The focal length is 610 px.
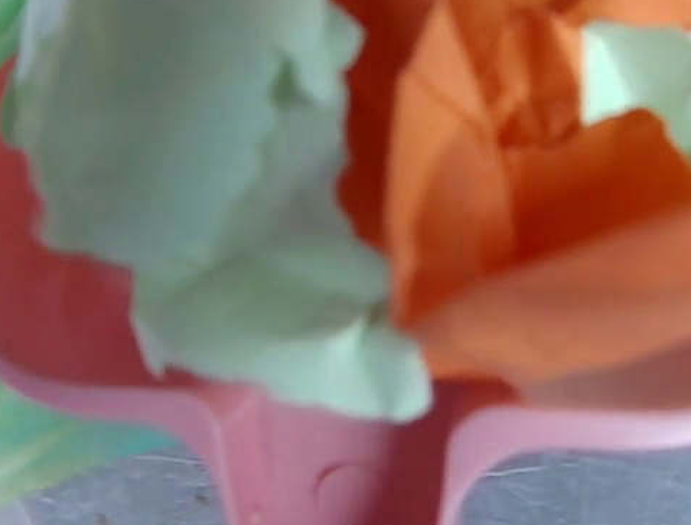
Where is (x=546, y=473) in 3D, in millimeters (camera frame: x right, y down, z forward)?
(122, 128, 340)

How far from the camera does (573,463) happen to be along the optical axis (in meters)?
0.335

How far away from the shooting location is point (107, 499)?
0.435m

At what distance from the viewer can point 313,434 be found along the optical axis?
0.234ft

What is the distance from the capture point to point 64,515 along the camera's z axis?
0.447 meters

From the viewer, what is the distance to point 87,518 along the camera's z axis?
0.439 metres

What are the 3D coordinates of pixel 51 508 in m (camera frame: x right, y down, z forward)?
(-0.262, 0.211, 0.453)

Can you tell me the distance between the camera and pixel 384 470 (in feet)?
0.229

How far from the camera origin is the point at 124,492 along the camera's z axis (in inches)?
16.94

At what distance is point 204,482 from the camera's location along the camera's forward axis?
41.0 centimetres

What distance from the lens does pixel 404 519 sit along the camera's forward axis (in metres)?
0.069

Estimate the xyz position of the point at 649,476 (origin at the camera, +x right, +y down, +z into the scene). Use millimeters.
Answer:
(185, 128, 318)
